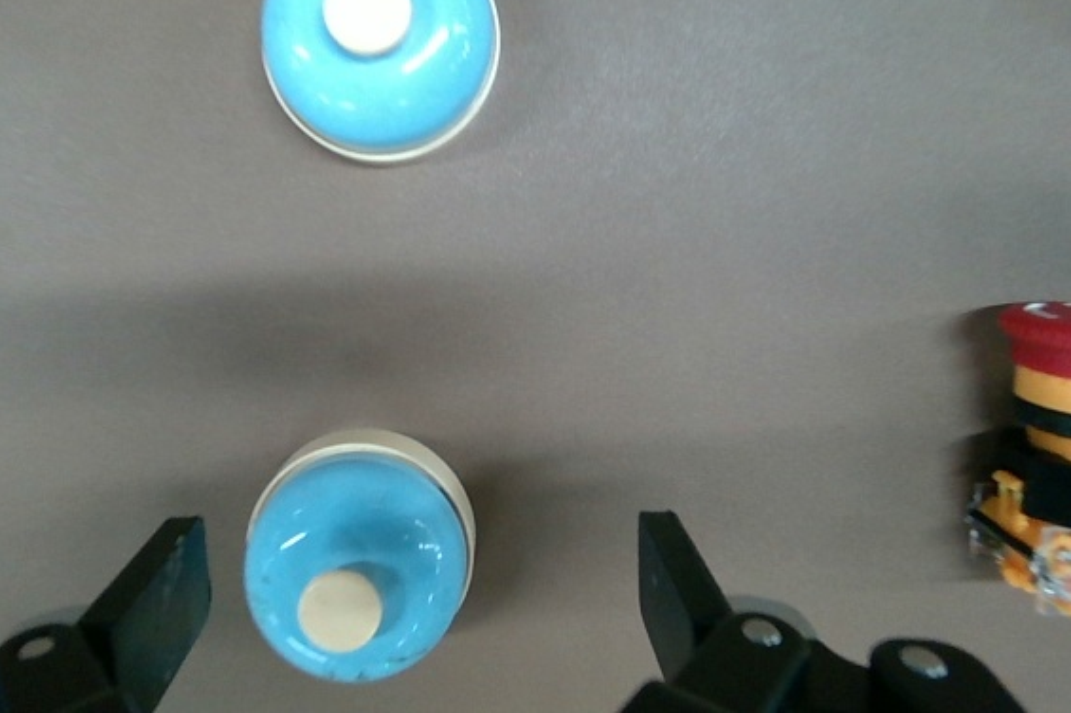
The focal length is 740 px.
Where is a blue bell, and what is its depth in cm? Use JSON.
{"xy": [359, 556], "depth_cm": 18.0}
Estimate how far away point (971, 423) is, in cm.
20.9
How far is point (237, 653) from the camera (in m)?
0.220
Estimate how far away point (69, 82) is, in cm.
20.9
